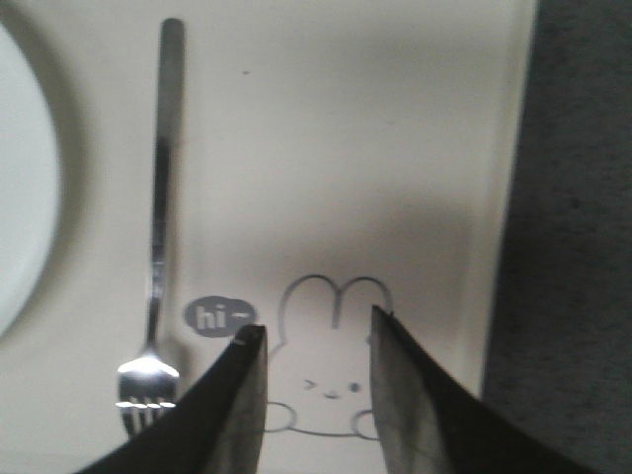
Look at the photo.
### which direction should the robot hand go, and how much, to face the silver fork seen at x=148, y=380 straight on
Left 7.2 centimeters; down 6.1 centimeters

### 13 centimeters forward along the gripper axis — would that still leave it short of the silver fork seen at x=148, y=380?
No

